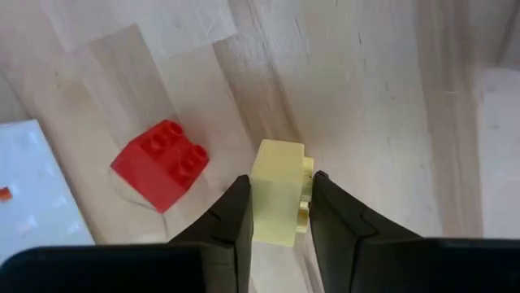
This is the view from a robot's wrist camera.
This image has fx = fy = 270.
(1) how wide is the red brick @ (159, 165), more than 0.5 in?
Solution: Yep
(2) How far does the red brick @ (159, 165) lie from the point of view of this shot? Report lengths in inches.
Solution: 4.4 in
(3) Say the depth of the small yellow brick @ (276, 191). Report lengths in inches.
Solution: 3.9 in
